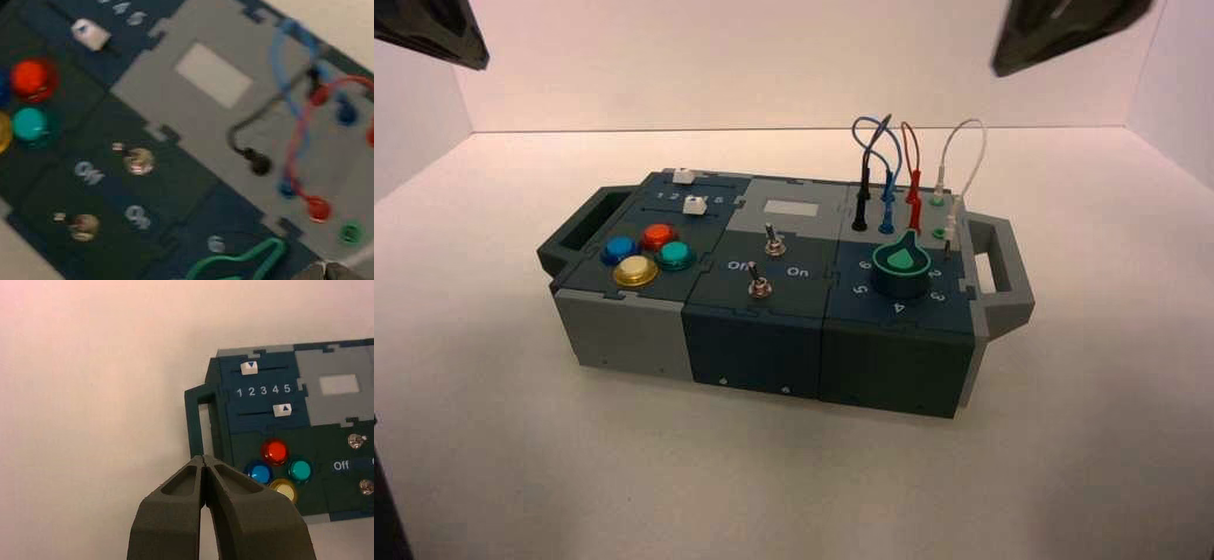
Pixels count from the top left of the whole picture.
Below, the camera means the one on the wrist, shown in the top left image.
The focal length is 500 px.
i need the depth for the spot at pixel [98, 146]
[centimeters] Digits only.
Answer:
34.2
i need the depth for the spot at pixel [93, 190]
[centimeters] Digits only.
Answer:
33.4
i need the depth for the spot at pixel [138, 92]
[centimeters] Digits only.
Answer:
34.5
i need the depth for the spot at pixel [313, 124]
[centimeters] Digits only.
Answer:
29.8
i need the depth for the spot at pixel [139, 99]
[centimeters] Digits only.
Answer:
34.3
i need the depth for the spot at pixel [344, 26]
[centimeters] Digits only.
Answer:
40.4
